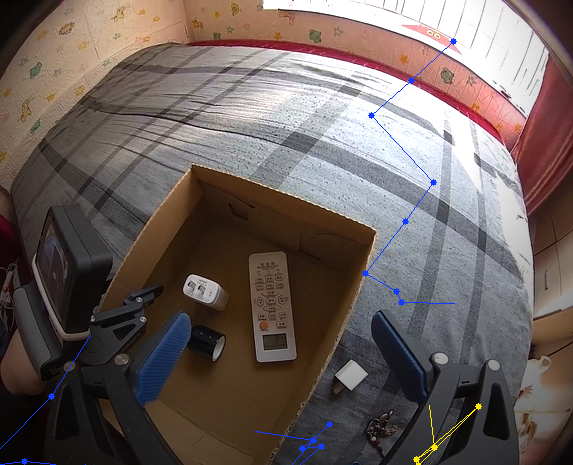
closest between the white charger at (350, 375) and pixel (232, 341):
The white charger at (350, 375)
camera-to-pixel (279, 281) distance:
26 centimetres
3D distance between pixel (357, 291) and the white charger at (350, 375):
13 centimetres
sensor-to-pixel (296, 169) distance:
36 centimetres
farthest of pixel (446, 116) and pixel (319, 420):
Pixel (446, 116)
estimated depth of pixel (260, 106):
46 centimetres
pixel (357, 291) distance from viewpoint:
17 centimetres
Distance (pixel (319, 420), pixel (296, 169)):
38 centimetres
